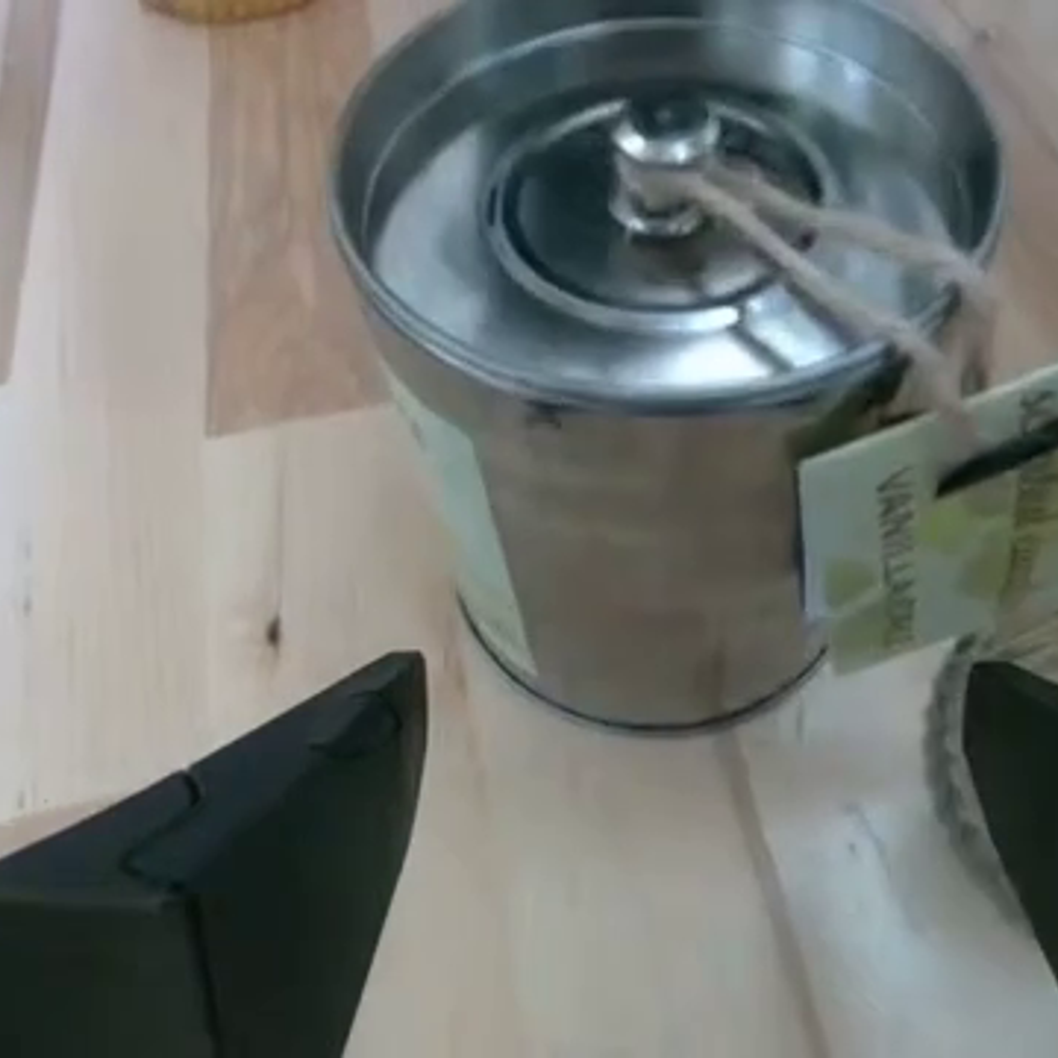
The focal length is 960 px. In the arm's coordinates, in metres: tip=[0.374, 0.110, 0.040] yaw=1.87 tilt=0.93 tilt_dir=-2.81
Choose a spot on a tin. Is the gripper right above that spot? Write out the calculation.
Tin: at (653, 351)
Going straight down, the gripper lands at: (700, 828)
Offset right in the image ≈ -0.005 m
Offset up in the image ≈ 0.024 m
Image right, in the arm's axes = (cos(yaw), sin(yaw)) = (cos(1.87), sin(1.87)) = (-0.295, 0.956)
Image up, in the arm's axes = (-sin(yaw), cos(yaw)) = (-0.956, -0.295)
Move = offset right × image right + offset up × image up = -0.005 × (-0.295, 0.956) + 0.024 × (-0.956, -0.295) = (-0.021, -0.012) m
New position = tip + move = (0.374, 0.110) + (-0.021, -0.012) = (0.353, 0.098) m
Length of the move = √((-0.021)² + (-0.012)²) = 0.024 m
Lined up (within 0.02 m)? 0.024 ≥ 0.02, so no
